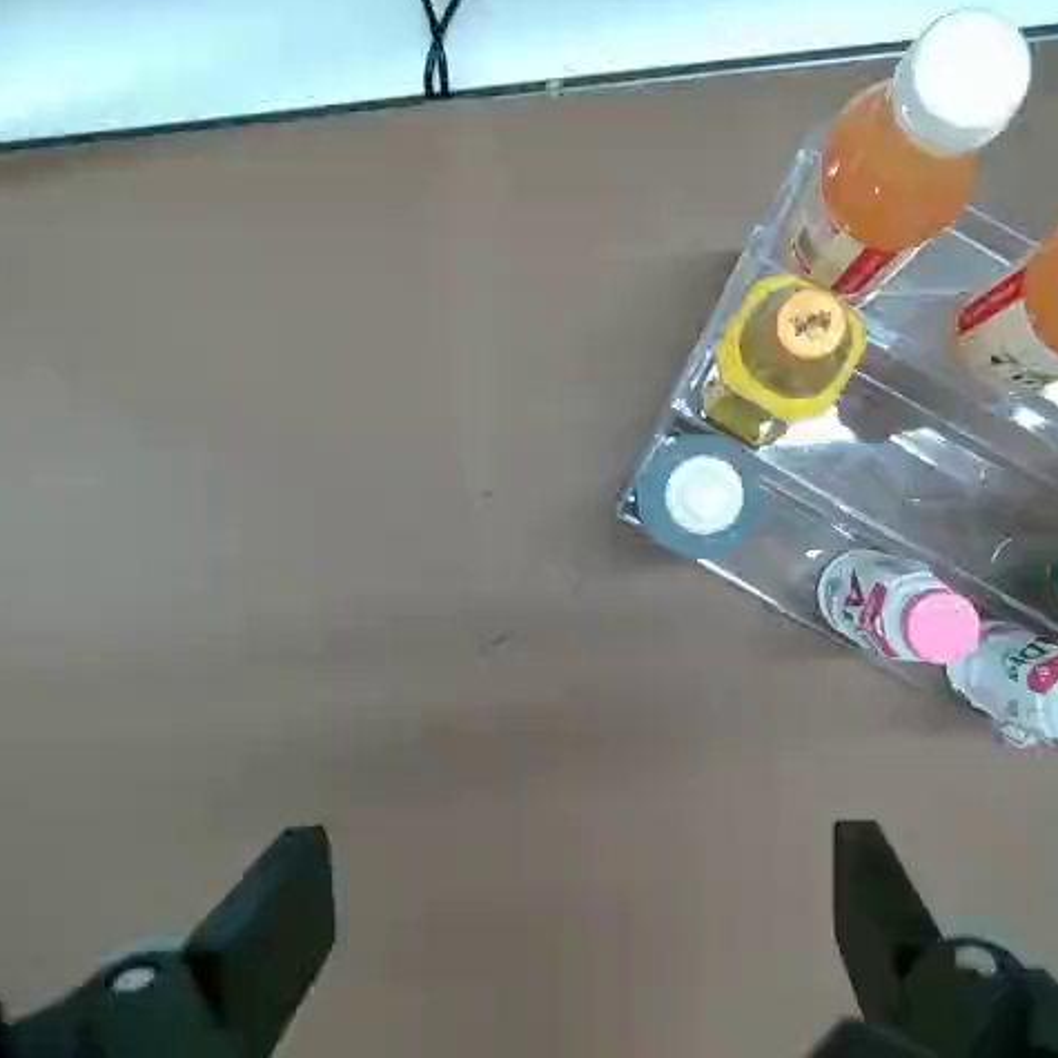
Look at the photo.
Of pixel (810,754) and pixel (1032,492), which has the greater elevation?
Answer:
pixel (1032,492)
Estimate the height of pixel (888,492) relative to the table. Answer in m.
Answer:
0.03 m
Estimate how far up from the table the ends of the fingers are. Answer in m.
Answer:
0.50 m
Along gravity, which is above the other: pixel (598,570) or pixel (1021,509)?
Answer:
pixel (1021,509)
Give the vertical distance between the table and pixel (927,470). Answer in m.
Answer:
0.03 m
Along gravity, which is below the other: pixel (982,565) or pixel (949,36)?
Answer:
pixel (982,565)
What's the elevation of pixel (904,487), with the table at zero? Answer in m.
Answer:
0.03 m
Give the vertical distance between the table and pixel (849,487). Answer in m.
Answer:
0.03 m
